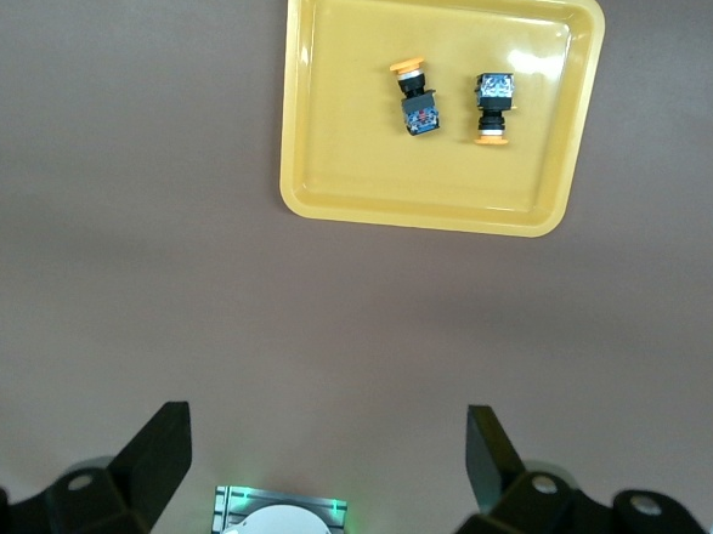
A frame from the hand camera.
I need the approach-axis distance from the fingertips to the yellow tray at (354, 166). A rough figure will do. About 408 mm.
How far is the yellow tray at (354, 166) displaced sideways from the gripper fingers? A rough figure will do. Right 3 mm.
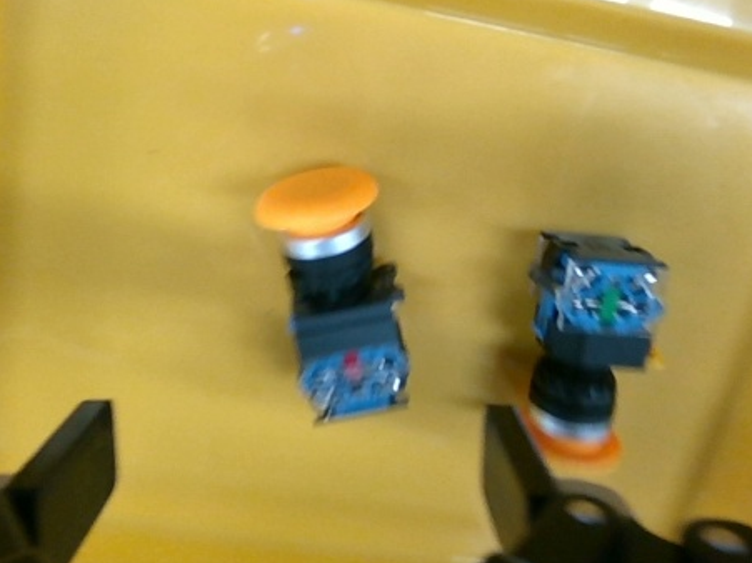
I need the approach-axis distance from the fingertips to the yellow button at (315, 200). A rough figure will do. About 43 mm.
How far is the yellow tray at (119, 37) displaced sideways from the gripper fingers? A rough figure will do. Left 62 mm.
